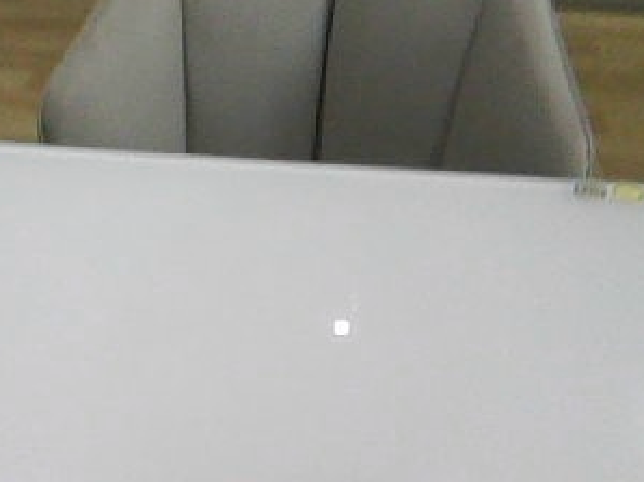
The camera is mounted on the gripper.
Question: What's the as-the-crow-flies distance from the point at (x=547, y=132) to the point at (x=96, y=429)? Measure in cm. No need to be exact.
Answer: 48 cm

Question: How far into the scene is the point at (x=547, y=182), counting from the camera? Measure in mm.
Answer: 857 mm

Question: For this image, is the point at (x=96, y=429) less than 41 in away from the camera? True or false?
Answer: True

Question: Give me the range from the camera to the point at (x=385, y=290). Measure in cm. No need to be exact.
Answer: 72 cm

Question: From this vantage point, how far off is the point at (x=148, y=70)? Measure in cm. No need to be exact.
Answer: 95 cm

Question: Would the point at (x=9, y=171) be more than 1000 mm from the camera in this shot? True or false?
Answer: False

